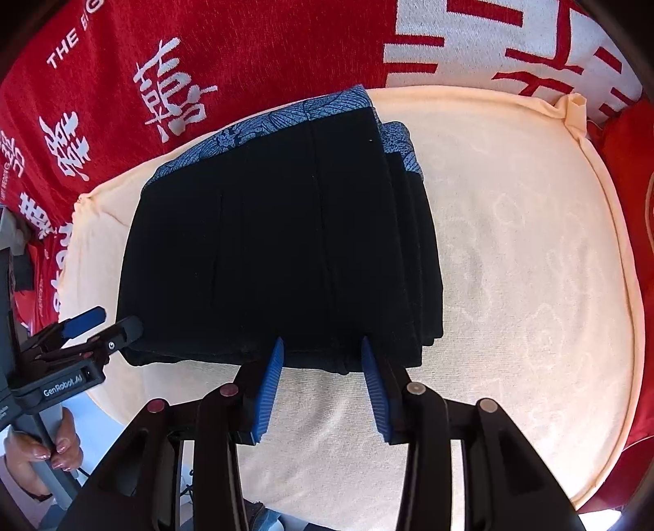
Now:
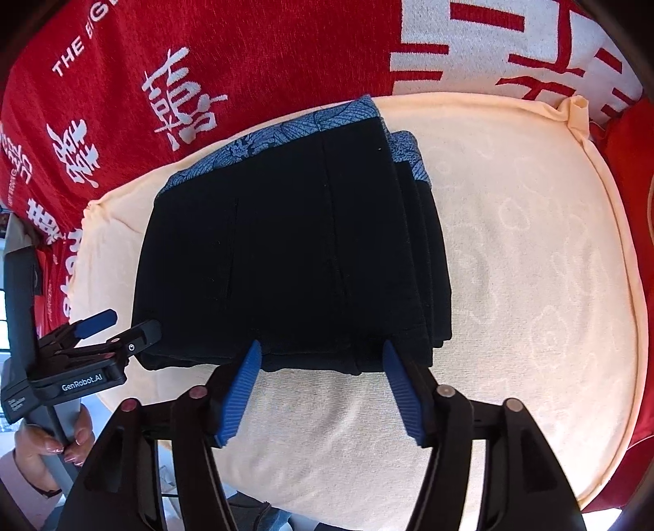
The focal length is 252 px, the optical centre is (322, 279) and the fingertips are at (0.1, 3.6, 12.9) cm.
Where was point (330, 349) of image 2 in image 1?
[319, 347]
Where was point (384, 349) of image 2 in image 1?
[362, 346]
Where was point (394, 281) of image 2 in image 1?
[383, 275]
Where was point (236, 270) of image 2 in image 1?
[219, 264]
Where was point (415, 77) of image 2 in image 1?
[409, 69]
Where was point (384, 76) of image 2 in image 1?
[377, 68]
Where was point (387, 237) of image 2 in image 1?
[375, 229]
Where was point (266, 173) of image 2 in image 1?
[252, 163]
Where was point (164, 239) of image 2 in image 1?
[150, 231]
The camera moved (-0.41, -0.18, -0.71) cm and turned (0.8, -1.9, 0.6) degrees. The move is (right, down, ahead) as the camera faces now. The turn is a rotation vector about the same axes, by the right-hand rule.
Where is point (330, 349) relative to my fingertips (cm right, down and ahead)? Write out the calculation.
In image 1: (319, 347)
Lens distortion: small
With the camera's turn undone = (319, 347) rotated by (-0.8, 1.9, -0.6) degrees = (328, 351)
Disparity in x = 328 - 330 = -2 px, too small to triangulate
Depth ≈ 13.1 cm
Right of the camera ≈ 0.4 cm
Down from the camera ≈ 3.8 cm
Offset = (right, down, depth) - fingertips = (0.4, 3.8, 13.1) - (0.1, 3.6, 12.9) = (0.3, 0.2, 0.2) cm
If I closed now, would that point be between the fingertips? yes
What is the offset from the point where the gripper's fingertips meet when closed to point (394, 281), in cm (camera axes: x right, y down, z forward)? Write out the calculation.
In image 1: (383, 275)
Lens distortion: small
With the camera's turn undone = (383, 275) rotated by (-0.8, 1.9, -0.6) degrees = (392, 278)
Disparity in y = 278 - 281 = -3 px, too small to triangulate
Depth ≈ 12.7 cm
Right of the camera ≈ 3.8 cm
Down from the camera ≈ 0.1 cm
Offset = (right, down, depth) - fingertips = (3.8, 0.1, 12.7) - (0.1, 3.6, 12.9) = (3.7, -3.5, -0.2) cm
If I closed now, would that point be between the fingertips? no
